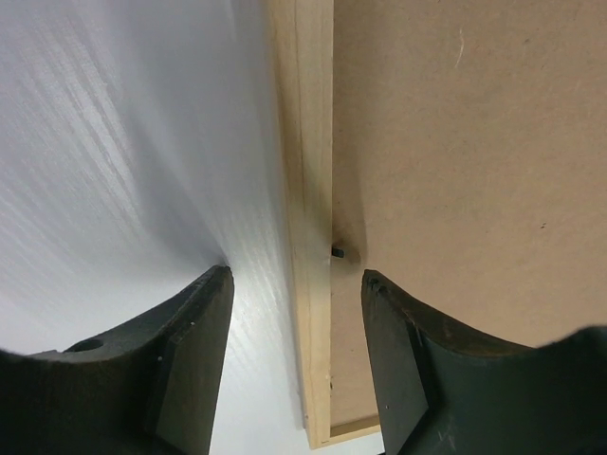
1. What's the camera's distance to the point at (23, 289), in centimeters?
13.3 cm
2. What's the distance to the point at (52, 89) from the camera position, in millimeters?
94 mm
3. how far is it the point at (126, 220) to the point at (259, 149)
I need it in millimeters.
51 mm
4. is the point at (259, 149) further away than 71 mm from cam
yes
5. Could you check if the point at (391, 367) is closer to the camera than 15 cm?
yes
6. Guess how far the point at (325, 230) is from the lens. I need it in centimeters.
13.5 cm
